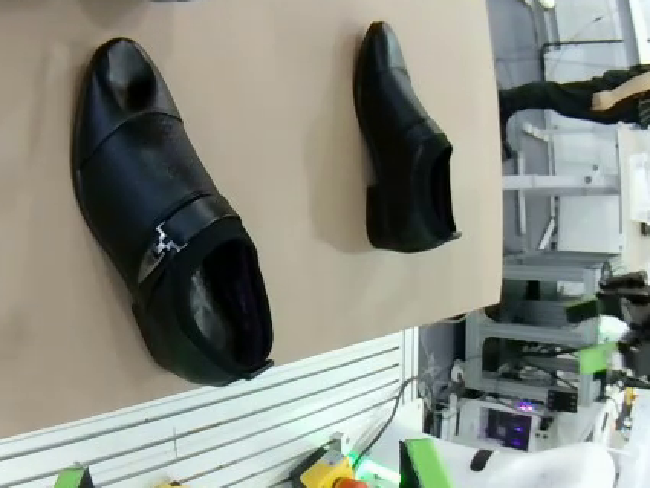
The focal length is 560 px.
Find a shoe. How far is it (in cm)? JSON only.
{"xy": [179, 247], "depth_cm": 36.7}
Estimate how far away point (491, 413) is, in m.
2.749
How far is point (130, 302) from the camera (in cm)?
43.9
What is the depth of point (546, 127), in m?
3.522
